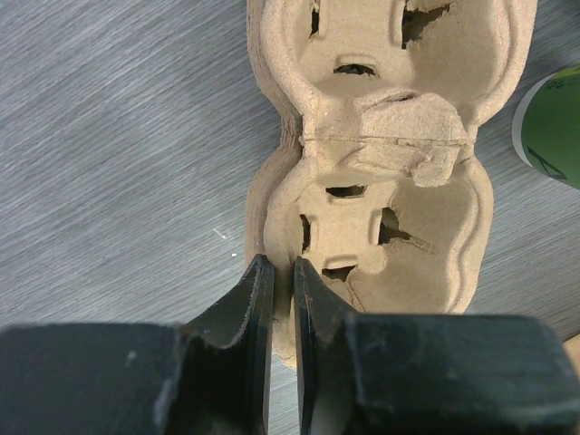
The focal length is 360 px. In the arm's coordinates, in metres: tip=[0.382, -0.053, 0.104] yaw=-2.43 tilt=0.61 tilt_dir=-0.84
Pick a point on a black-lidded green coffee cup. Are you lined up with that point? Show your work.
Black-lidded green coffee cup: pixel (546, 118)
Where the gripper would land, going straight down: (286, 211)
Gap right in the image ≈ 0.137 m
Gap up in the image ≈ 0.060 m
Image right, in the arm's axes = (cos(yaw), sin(yaw)) = (cos(-2.43), sin(-2.43)) = (-0.757, -0.653)
Image up, in the arm's axes = (-sin(yaw), cos(yaw)) = (0.653, -0.757)
Move = gap right · image right + gap up · image up = 0.137 · (-0.757, -0.653) + 0.060 · (0.653, -0.757) = (-0.065, -0.135) m
Goal = tip + move = (0.382, -0.053) + (-0.065, -0.135) = (0.317, -0.188) m
Distance to move = √((-0.065)² + (-0.135)²) = 0.150 m
Lined up (within 0.02 m)? 0.150 ≥ 0.02, so no
